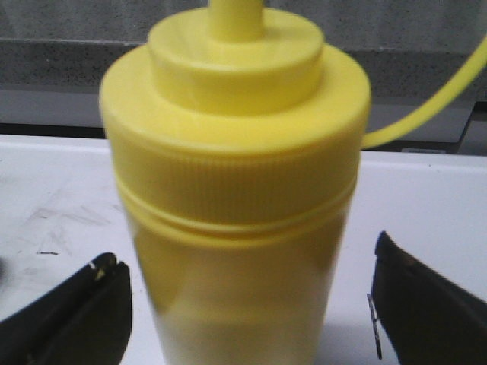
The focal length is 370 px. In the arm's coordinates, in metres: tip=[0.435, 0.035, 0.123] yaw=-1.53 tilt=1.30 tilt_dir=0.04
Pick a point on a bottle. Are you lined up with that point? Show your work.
Bottle: pixel (236, 114)
Where the gripper would land, going straight down: (250, 276)
Error right in the image ≈ -0.002 m
Error up in the image ≈ -0.007 m, ignoring height (the point only appears above the landing spot because of the viewpoint)
Image right, in the arm's axes = (cos(yaw), sin(yaw)) = (cos(-1.53), sin(-1.53)) = (0.041, -0.999)
Image up, in the arm's axes = (-sin(yaw), cos(yaw)) = (0.999, 0.041)
Move = error right · image right + error up · image up = -0.002 · (0.041, -0.999) + (-0.007) · (0.999, 0.041) = (-0.007, 0.002) m
Goal = tip + move = (0.435, 0.035) + (-0.007, 0.002) = (0.428, 0.037) m
Length of the move = √((-0.007)² + 0.002²) = 0.007 m
Lined up (within 0.02 m)? 0.007 < 0.02, so yes
